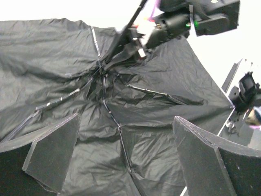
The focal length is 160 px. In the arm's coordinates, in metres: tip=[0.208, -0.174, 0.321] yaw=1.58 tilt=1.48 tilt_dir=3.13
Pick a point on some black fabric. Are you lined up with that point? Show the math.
Black fabric: pixel (122, 102)
Spot straight below the gripper: (112, 176)
Offset right in the image ≈ 0.021 m
Offset up in the image ≈ 0.222 m
Image right, in the arm's axes = (cos(yaw), sin(yaw)) = (cos(1.58), sin(1.58)) = (-0.009, 1.000)
Image up, in the arm's axes = (-sin(yaw), cos(yaw)) = (-1.000, -0.009)
Move = offset right * image right + offset up * image up = 0.021 * (-0.009, 1.000) + 0.222 * (-1.000, -0.009) = (-0.222, 0.019) m
New position = tip + move = (0.208, -0.174) + (-0.222, 0.019) = (-0.014, -0.155) m
Distance to move = sqrt((-0.222)^2 + 0.019^2) = 0.223 m
Lined up (within 0.02 m)? 0.223 >= 0.02, so no
